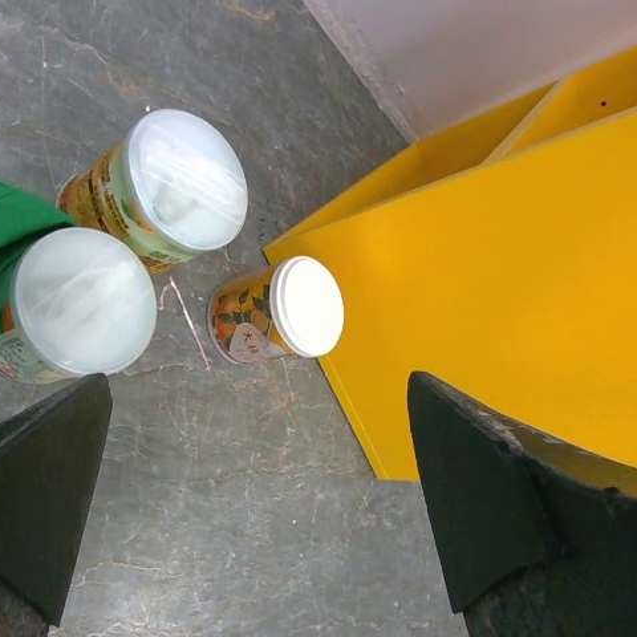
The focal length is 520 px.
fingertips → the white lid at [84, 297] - 114 millimeters
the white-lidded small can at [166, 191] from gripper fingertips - 140 millimeters
